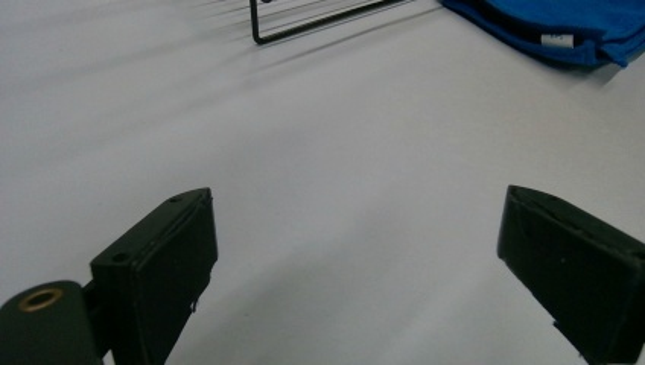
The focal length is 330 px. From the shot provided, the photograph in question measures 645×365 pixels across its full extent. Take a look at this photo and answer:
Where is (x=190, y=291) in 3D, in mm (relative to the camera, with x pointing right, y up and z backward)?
(-32, -26, -79)

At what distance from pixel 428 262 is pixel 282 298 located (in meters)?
0.066

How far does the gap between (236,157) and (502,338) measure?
0.473 ft

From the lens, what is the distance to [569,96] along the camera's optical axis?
237mm

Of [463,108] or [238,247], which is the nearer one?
[238,247]

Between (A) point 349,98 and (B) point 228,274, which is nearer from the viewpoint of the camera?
(B) point 228,274

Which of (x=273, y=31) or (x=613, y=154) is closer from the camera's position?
(x=613, y=154)

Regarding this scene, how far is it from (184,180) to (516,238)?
0.458 ft

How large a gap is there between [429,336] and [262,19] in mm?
243

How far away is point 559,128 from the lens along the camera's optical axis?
0.214m

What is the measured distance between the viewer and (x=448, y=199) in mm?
169

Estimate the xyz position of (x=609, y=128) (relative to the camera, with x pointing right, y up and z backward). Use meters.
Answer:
(0.192, 0.036, -0.219)

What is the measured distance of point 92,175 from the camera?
15.5cm

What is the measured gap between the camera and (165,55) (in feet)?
0.707

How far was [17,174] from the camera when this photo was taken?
0.495ft

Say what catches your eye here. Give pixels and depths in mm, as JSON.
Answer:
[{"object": "white tag", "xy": [557, 41], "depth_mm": 249}]

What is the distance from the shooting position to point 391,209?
0.531 feet

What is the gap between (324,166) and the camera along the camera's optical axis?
0.570 feet
